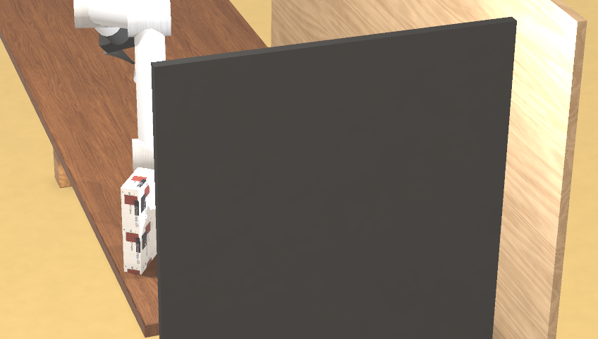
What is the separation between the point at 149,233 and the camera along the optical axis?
3330 millimetres

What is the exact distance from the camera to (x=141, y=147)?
134.58 inches

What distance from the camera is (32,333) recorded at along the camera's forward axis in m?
4.619

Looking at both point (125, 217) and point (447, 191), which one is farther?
point (125, 217)

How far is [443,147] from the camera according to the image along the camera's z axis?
2.996 m

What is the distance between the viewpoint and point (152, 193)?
3312mm

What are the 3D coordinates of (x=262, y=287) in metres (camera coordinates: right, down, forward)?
(-0.064, 0.209, 3.001)

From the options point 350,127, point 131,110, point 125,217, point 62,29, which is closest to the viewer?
point 350,127

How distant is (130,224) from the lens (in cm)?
327.2

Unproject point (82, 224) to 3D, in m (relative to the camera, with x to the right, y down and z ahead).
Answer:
(-0.657, 0.166, 5.158)

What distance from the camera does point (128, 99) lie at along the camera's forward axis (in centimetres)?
402.9

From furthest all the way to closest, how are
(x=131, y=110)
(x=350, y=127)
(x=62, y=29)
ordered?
(x=62, y=29) → (x=131, y=110) → (x=350, y=127)

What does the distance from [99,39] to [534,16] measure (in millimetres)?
995

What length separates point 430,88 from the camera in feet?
9.618

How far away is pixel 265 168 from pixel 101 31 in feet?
2.956

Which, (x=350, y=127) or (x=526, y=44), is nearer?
(x=350, y=127)

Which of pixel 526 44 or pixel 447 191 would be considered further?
pixel 526 44

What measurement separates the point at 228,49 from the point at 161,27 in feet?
2.920

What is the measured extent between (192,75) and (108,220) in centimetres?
81.5

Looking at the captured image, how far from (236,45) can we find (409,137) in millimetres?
1426

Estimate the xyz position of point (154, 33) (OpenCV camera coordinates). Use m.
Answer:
(-0.291, -0.273, 3.412)

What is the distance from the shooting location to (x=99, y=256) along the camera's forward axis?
4991 millimetres

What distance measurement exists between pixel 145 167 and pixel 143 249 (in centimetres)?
19.5
